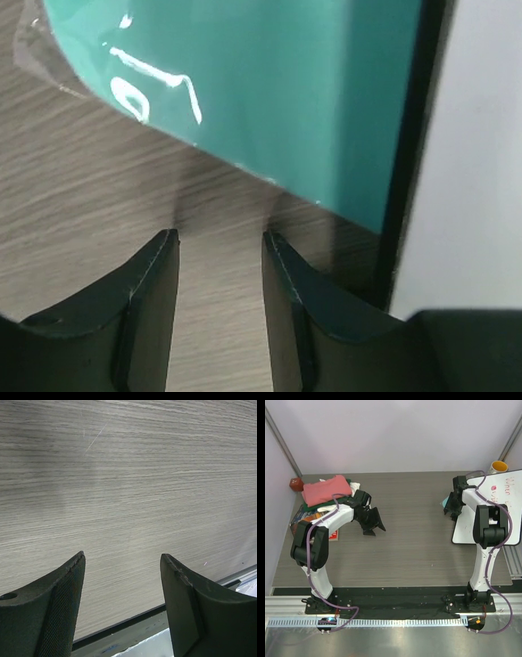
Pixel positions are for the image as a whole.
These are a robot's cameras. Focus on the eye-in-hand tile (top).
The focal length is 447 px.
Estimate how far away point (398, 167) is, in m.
0.133
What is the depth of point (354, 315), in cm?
7.9
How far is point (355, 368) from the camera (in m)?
0.049
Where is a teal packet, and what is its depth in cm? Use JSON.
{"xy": [258, 39], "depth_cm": 12.1}
